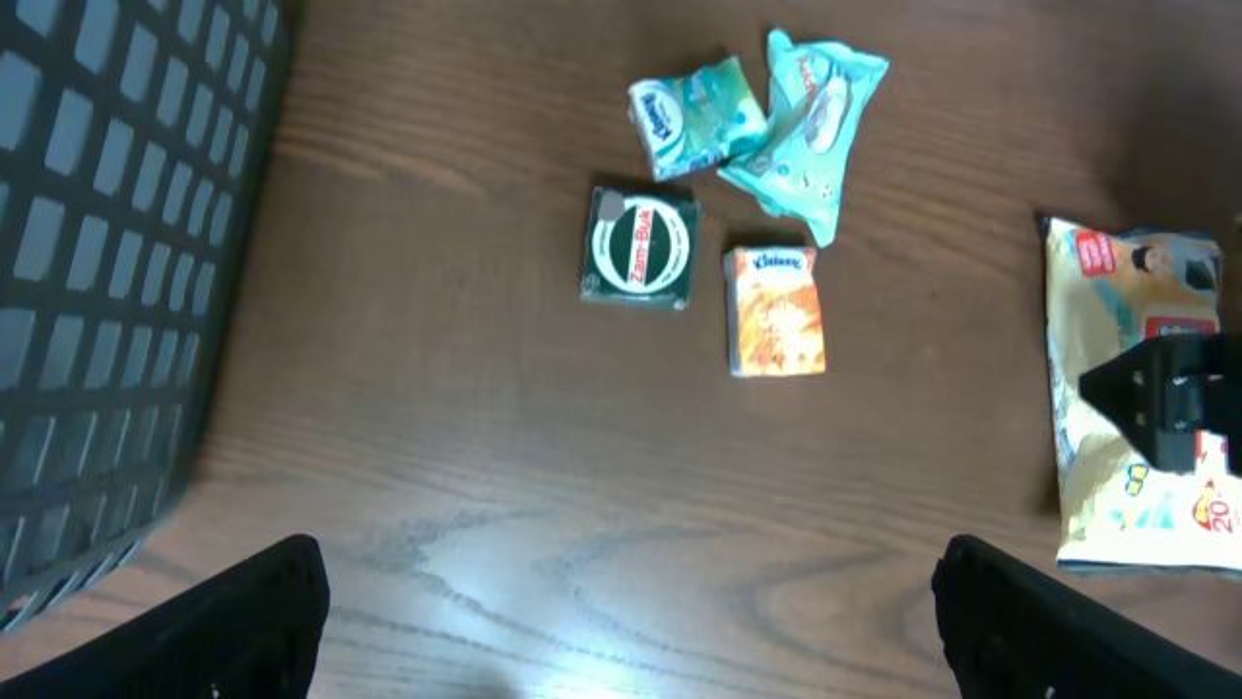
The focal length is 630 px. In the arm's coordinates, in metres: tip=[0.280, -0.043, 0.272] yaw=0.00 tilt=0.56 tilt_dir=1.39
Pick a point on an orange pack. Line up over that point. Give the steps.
Orange pack: at (773, 298)
Where the gripper would land: (570, 451)
Gap right in the image ≈ 0.111 m
Gap up in the image ≈ 0.089 m
Image right, in the arm's axes = (cos(yaw), sin(yaw)) = (cos(0.00), sin(0.00)) = (1.000, 0.000)
Image up, in the arm's axes = (-sin(yaw), cos(yaw)) = (0.000, 1.000)
Move = gap right × image right + gap up × image up = 0.111 × (1.000, 0.000) + 0.089 × (0.000, 1.000) = (0.111, 0.089) m
New position = tip + move = (0.280, -0.043) + (0.111, 0.089) = (0.391, 0.046) m
Length of the move = √(0.111² + 0.089²) = 0.142 m
Already lined up (within 0.02 m)? 0.142 ≥ 0.02, so no
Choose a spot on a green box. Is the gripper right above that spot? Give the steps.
Green box: at (645, 224)
Where the gripper would land: (570, 451)
Gap right in the image ≈ 0.039 m
Gap up in the image ≈ 0.131 m
Image right, in the arm's axes = (cos(yaw), sin(yaw)) = (cos(0.00), sin(0.00)) = (1.000, 0.000)
Image up, in the arm's axes = (-sin(yaw), cos(yaw)) = (0.000, 1.000)
Move = gap right × image right + gap up × image up = 0.039 × (1.000, 0.000) + 0.131 × (0.000, 1.000) = (0.039, 0.131) m
New position = tip + move = (0.280, -0.043) + (0.039, 0.131) = (0.319, 0.088) m
Length of the move = √(0.039² + 0.131²) = 0.137 m
Lined up (within 0.02 m)? 0.137 ≥ 0.02, so no
